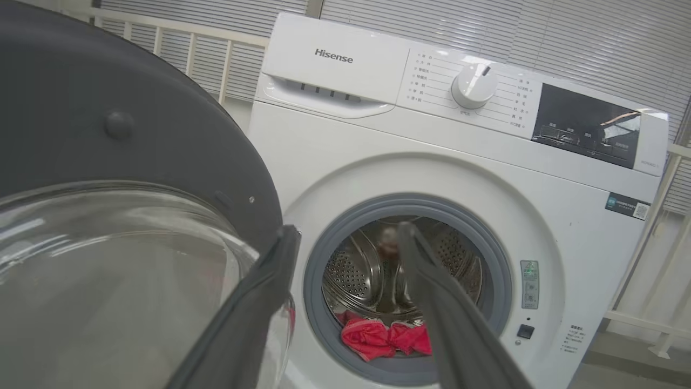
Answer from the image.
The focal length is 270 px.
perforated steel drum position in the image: <351, 269>
